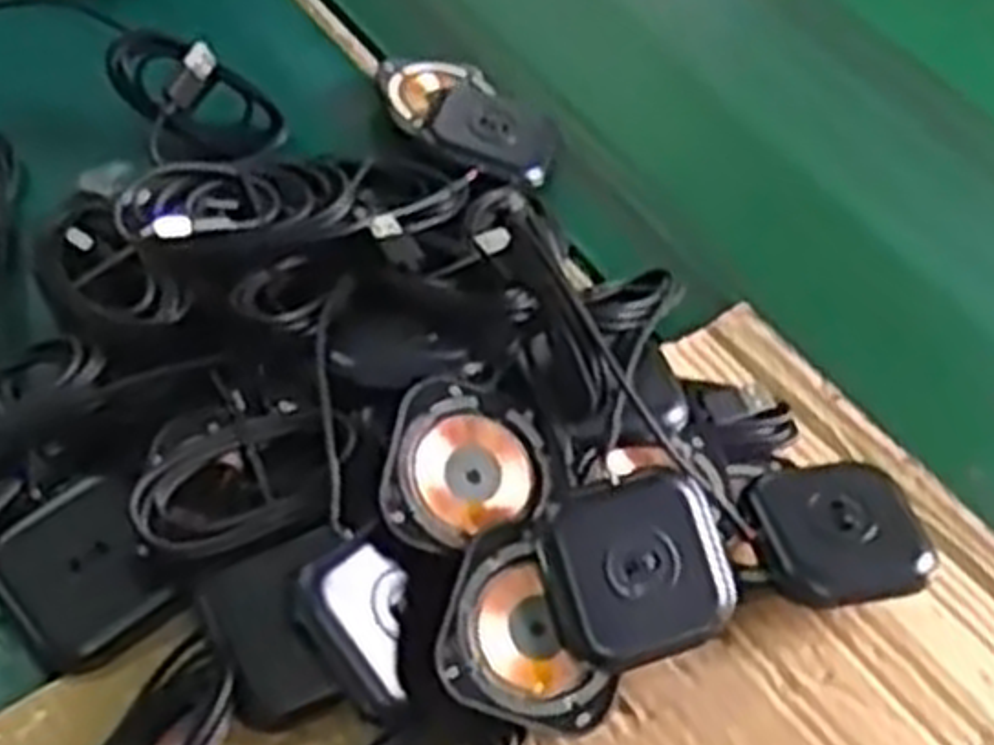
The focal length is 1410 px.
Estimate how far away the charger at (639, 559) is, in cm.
45.1
